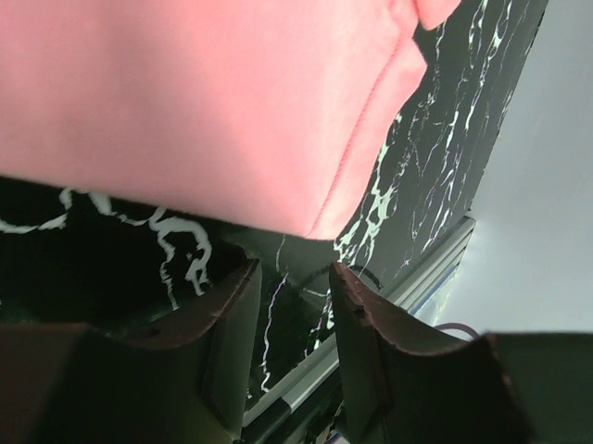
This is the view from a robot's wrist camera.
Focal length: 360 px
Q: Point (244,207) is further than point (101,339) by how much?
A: 3.5 in
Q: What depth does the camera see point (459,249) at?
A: 19.2 in
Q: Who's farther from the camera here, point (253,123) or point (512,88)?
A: point (512,88)
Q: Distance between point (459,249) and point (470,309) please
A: 5.2 in
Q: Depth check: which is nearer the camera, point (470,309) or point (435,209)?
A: point (435,209)
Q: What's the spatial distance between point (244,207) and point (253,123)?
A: 1.2 in
